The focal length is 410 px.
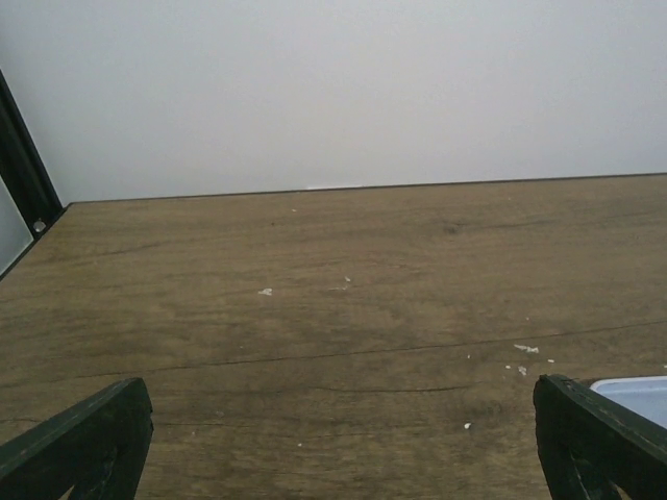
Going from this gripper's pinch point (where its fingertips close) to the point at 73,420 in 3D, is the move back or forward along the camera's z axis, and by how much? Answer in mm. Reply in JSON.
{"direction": "back", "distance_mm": 25}

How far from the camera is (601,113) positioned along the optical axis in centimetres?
46.7

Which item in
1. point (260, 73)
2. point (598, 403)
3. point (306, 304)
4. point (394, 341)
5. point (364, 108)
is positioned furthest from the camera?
point (364, 108)

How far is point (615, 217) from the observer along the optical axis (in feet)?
1.296

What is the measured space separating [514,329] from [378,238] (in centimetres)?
14.1

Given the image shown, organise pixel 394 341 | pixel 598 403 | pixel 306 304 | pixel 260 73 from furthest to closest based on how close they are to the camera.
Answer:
pixel 260 73 > pixel 306 304 > pixel 394 341 > pixel 598 403

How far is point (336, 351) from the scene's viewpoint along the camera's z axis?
0.260 m

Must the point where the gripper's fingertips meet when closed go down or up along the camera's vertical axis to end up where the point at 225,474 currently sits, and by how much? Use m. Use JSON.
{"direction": "down", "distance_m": 0.073}

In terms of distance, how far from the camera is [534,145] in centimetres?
48.2

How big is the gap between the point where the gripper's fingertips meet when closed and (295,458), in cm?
12.9

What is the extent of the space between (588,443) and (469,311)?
0.220m

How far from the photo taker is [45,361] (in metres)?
0.255

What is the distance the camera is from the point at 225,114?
1.415 feet

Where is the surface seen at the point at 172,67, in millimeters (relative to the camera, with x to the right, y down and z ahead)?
(-164, -184, 401)

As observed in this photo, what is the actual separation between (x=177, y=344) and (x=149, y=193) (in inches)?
10.68

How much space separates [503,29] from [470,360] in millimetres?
341

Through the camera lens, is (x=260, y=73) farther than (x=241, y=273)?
Yes

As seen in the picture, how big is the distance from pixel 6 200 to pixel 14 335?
8.99 inches

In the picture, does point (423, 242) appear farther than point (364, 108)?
No

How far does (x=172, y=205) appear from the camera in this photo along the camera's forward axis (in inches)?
16.73

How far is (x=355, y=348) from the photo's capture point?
0.861ft

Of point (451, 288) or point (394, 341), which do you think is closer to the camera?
point (394, 341)

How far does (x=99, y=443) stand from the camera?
7.5 cm

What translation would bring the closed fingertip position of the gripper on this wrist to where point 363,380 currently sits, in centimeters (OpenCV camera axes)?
(1.4, 4.1, 14.6)

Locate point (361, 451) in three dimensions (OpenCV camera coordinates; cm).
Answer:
(1.2, 10.0, 20.6)

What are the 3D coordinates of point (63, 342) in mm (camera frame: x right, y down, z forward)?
(-183, 59, 269)

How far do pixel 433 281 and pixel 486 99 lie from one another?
0.248 meters
